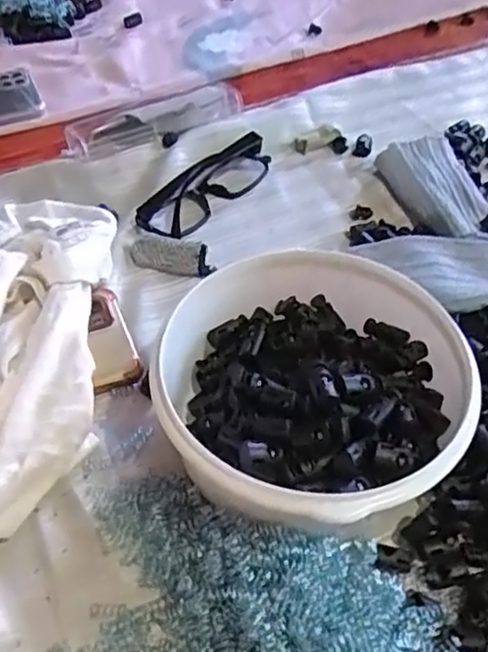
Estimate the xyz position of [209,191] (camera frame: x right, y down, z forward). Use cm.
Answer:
(-2.9, -11.3, 55.1)

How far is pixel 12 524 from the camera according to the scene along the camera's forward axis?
0.33 metres

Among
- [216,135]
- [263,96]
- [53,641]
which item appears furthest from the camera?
[263,96]

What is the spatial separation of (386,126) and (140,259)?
282 mm

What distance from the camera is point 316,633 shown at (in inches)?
11.08

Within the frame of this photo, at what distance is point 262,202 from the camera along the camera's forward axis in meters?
0.54

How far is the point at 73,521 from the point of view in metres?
0.35

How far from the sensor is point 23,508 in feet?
1.10

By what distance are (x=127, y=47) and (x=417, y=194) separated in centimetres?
42.6

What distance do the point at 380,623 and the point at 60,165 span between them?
1.514ft

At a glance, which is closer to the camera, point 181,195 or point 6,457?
point 6,457

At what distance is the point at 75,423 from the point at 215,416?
0.08 m

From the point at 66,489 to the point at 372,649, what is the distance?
0.602ft

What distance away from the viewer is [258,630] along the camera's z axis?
285 millimetres

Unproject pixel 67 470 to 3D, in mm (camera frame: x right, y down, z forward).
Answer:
(-102, 84, 364)

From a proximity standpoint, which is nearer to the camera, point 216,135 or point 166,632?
point 166,632

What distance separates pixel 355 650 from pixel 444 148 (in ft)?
1.35

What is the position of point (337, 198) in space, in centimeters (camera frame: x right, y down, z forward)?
(7.6, -10.3, 53.6)

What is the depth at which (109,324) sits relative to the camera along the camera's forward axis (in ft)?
1.41

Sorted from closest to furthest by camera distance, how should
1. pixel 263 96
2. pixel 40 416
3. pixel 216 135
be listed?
pixel 40 416 < pixel 216 135 < pixel 263 96

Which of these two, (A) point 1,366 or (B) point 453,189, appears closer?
(A) point 1,366

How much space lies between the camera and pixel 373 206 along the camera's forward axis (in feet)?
1.75

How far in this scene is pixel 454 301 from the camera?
1.380ft
